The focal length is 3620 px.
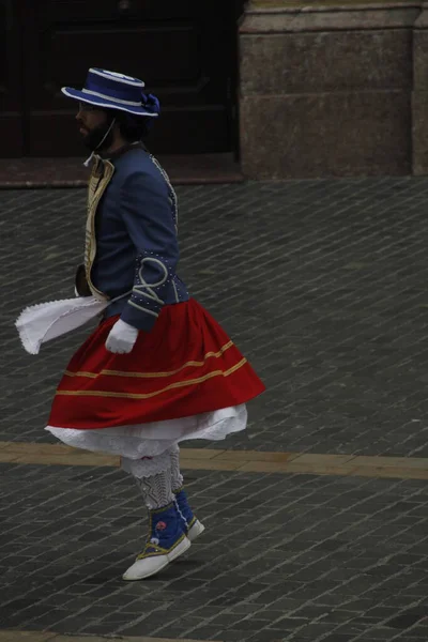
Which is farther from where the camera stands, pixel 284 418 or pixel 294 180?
pixel 294 180

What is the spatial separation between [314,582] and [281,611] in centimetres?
60

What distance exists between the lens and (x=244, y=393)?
13383mm

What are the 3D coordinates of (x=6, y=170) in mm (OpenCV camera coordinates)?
(-1657, -1203, 28984)

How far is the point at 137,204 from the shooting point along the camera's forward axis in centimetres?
1302

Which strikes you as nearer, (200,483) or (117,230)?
(117,230)

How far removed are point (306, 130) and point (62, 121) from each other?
3057 millimetres

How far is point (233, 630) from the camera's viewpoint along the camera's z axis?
40.1 ft

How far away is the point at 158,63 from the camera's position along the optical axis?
29594 mm

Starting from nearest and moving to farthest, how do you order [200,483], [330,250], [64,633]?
1. [64,633]
2. [200,483]
3. [330,250]

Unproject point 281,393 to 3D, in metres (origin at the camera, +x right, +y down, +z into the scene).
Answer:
(0.35, 0.37, 18.47)

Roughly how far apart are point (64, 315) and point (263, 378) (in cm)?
546

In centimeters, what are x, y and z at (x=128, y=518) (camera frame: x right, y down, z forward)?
(-35, 81, 1487)

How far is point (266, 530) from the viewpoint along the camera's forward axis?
14.5m

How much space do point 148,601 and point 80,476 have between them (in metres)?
3.15

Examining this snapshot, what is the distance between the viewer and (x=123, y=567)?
1373cm

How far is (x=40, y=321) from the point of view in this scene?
13.7m

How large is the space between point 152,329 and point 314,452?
3.51 m

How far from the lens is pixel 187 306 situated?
13.5 m

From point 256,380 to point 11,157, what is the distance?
54.4 ft

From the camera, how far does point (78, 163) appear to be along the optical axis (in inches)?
1160

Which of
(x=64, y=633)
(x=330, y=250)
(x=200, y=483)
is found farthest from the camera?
(x=330, y=250)
